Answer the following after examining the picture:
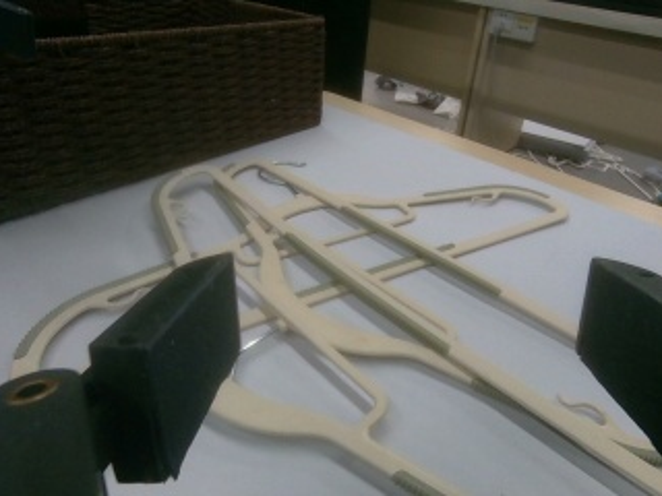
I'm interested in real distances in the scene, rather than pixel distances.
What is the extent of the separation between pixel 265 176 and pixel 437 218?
170 mm

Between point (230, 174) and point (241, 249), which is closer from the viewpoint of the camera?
point (241, 249)

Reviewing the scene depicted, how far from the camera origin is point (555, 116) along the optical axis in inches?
62.27

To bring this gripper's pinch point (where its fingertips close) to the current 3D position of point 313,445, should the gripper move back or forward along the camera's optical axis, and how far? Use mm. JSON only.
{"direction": "forward", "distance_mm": 99}

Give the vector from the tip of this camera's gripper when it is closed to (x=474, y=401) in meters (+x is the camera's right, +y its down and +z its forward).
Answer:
(0.057, 0.074, 0.119)

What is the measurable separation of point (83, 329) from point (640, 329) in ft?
0.91

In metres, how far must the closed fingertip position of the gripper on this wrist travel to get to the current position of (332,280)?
0.20

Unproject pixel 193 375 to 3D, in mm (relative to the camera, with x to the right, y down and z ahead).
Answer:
(-24, 22, 80)

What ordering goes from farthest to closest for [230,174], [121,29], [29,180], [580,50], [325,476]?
[580,50]
[121,29]
[230,174]
[29,180]
[325,476]

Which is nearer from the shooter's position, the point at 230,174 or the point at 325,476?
the point at 325,476

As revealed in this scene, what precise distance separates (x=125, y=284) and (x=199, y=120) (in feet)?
0.66

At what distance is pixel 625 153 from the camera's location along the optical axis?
2126mm

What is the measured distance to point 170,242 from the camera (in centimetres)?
34.0

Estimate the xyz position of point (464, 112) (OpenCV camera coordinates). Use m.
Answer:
(0.555, -0.563, 1.825)

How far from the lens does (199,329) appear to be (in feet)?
0.27

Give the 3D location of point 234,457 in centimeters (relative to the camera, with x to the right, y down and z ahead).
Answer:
(-4.3, 9.4, 20.6)

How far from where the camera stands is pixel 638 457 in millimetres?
204

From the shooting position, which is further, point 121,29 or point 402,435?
point 121,29

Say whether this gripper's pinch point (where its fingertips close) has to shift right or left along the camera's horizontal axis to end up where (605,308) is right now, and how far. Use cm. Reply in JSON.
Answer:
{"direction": "right", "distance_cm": 3.8}

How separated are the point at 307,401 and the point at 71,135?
0.28 meters

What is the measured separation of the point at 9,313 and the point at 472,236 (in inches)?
12.61

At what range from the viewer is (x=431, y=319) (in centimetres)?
28.1

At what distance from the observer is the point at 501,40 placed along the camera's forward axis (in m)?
1.61

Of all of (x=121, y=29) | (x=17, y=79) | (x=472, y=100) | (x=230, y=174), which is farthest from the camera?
(x=472, y=100)

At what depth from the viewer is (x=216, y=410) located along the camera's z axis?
226 millimetres

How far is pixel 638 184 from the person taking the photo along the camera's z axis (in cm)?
189.2

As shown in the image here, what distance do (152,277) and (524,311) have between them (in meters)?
0.24
